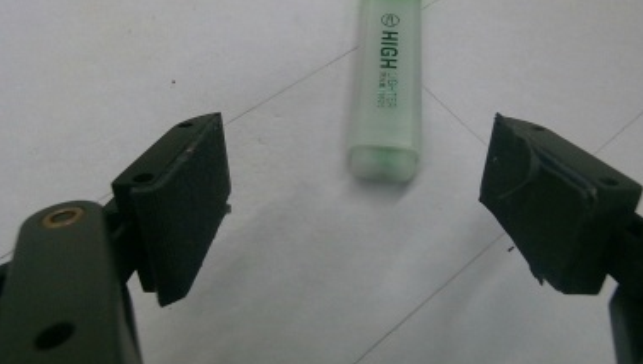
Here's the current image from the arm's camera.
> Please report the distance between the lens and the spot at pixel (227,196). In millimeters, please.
From where the picture was taken, the spot at pixel (227,196) is about 106 mm away.
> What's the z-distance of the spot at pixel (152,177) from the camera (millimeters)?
The estimated depth of the spot at pixel (152,177) from the camera is 76 mm.
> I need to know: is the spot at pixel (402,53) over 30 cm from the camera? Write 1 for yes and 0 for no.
0
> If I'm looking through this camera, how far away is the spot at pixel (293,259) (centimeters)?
Along the camera's viewing axis, the spot at pixel (293,259) is 11.9 cm out.
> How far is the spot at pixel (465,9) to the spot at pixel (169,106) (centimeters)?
The actual distance between the spot at pixel (465,9) and the spot at pixel (169,106) is close to 13.4 cm.
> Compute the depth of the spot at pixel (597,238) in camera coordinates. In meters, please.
The spot at pixel (597,238) sits 0.072 m from the camera.
